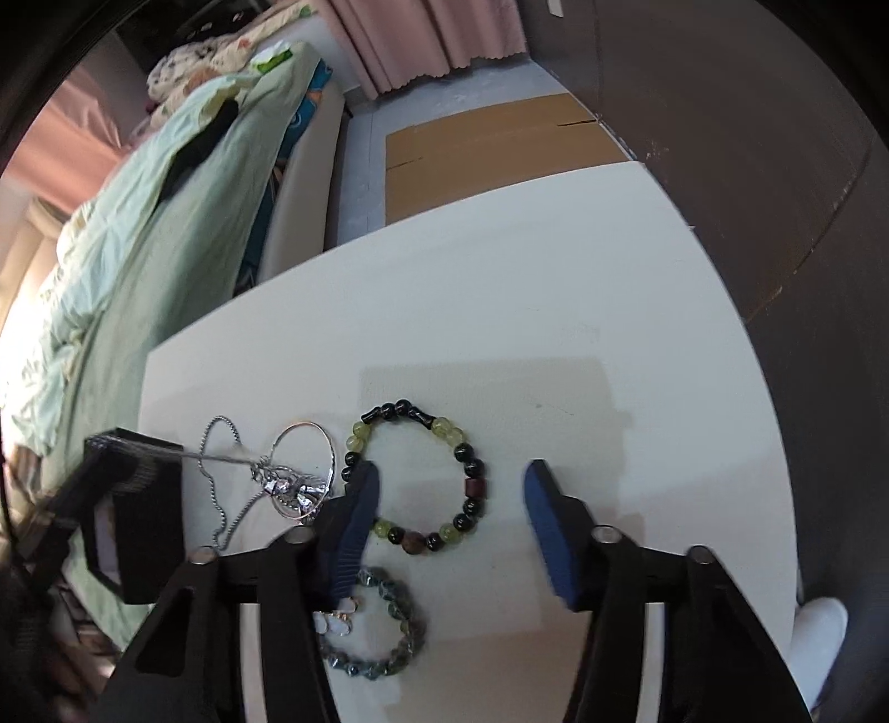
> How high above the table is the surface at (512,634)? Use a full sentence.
Measured up from the table, the surface at (512,634) is at 0 mm.
